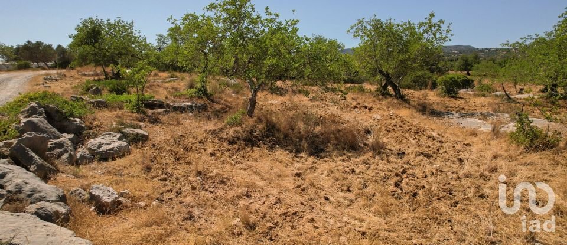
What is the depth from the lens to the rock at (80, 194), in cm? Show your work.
Edges: (70, 190), (87, 200)
True size across the line of sight ≈ 37.1 cm
Size in pixels = √((87 - 70)² + (200 - 190)²) = 20 px
Focal length ≈ 280 px
Depth = focal length × true size / size in pixels = 280 × 37.1 / 20 = 519.4 cm
